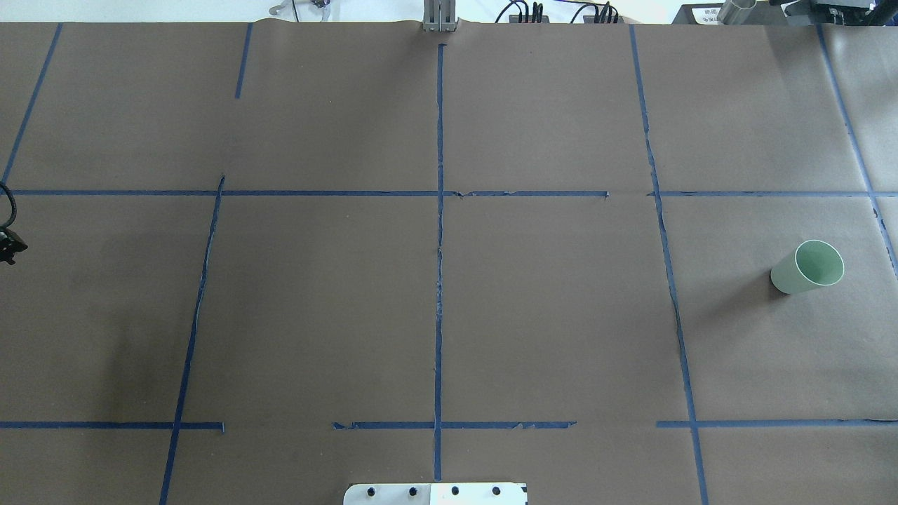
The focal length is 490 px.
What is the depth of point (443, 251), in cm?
85.8
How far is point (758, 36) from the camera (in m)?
1.030
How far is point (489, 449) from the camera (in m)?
0.743
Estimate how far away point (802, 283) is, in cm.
77.8
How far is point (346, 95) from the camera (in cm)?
97.5
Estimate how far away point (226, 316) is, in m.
0.815
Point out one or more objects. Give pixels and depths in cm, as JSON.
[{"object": "small metal cup", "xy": [732, 12], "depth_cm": 107.5}]
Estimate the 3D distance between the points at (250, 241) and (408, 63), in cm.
47.7
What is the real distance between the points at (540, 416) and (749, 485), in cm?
32.4
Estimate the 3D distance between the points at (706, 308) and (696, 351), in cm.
7.8
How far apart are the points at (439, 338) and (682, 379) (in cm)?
39.9
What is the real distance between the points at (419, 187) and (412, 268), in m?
0.157
